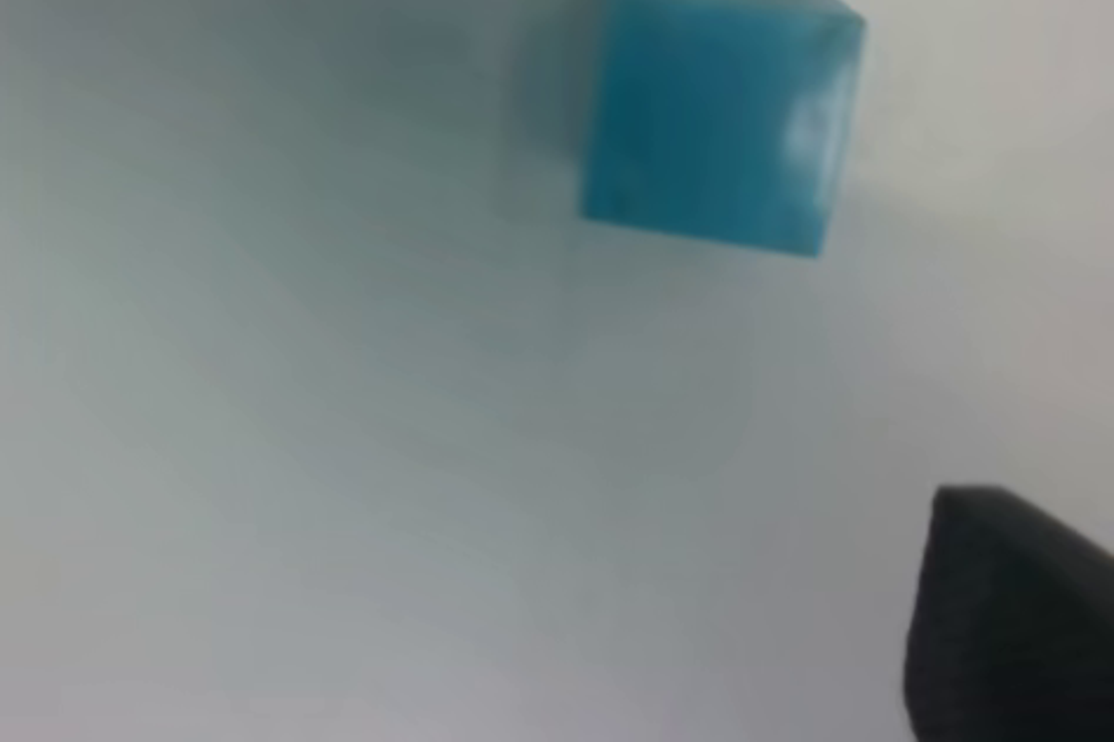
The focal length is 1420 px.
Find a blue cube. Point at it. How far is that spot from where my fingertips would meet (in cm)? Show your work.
Where the fingertips would meet: at (414, 534), depth ≈ 12.4 cm
Blue cube: at (729, 66), depth ≈ 25.8 cm
Forward = object depth − fingertip depth = 25.8 − 12.4 = 13.4 cm
Right of the fingertips ≈ 6.1 cm
Down from the fingertips ≈ -5.2 cm
Total distance = √(forward² + right² + down²) = √(13.4² + 6.1² + (-5.2)²) = 15.6 cm
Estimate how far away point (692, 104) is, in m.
0.262
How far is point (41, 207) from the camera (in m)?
0.320
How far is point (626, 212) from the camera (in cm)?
27.2
